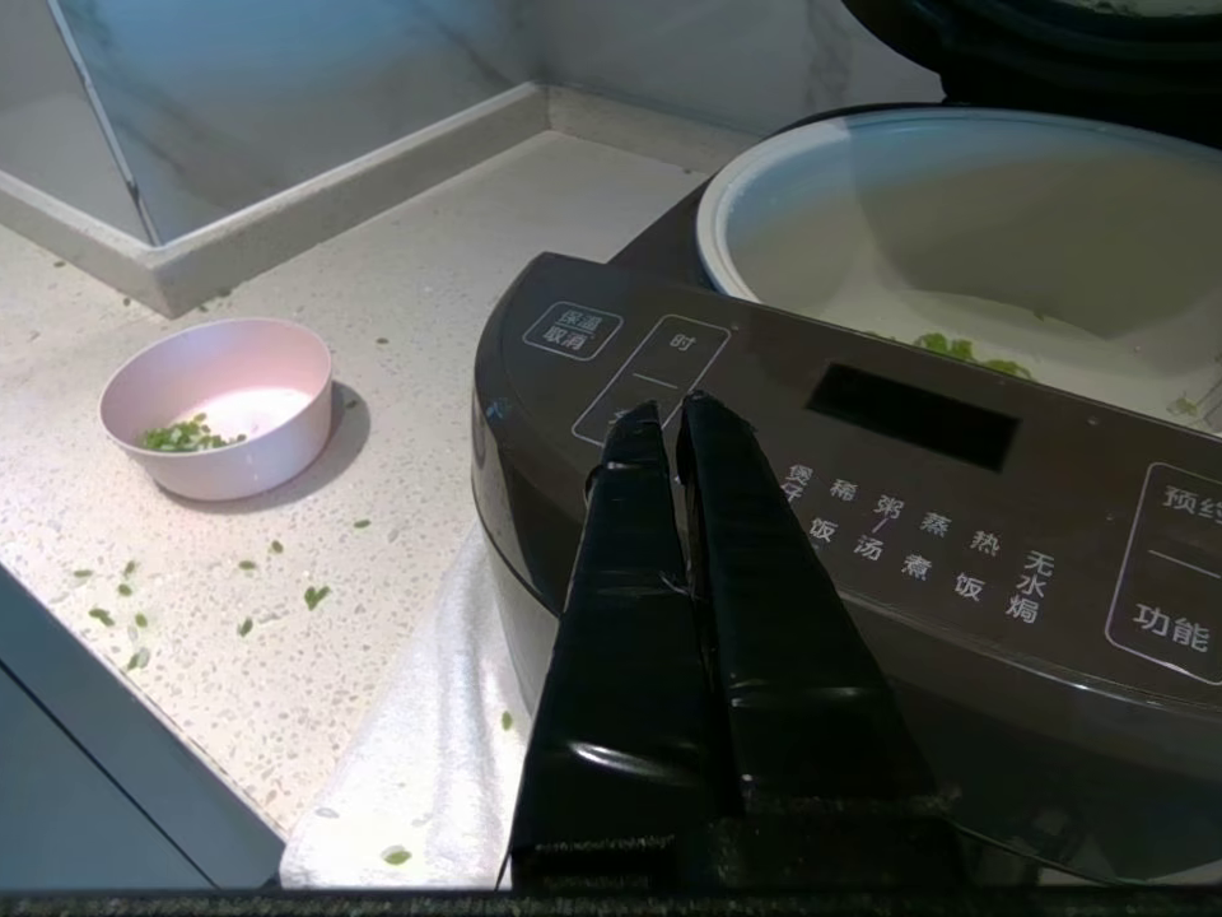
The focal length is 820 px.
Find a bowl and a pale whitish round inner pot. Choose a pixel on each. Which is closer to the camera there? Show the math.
Bowl: pixel (239, 371), depth ~ 48.8 cm
Pale whitish round inner pot: pixel (1133, 263), depth ~ 37.0 cm
Compare the depths: 37.0 < 48.8
Closer: pale whitish round inner pot
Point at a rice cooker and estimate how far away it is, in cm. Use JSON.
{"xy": [1054, 322], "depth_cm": 40.6}
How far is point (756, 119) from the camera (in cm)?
68.8
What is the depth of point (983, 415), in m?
0.175
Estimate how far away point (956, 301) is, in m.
0.418
